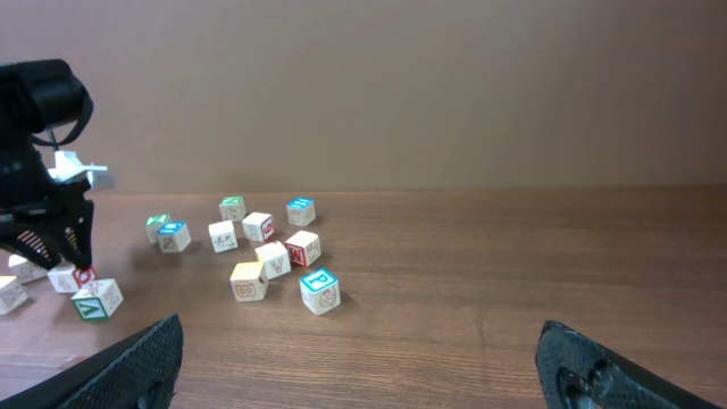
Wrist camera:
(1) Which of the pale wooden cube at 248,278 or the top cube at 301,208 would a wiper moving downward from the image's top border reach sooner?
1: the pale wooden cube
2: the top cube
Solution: 2
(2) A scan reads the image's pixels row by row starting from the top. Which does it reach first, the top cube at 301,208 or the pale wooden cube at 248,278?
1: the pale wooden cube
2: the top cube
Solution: 2
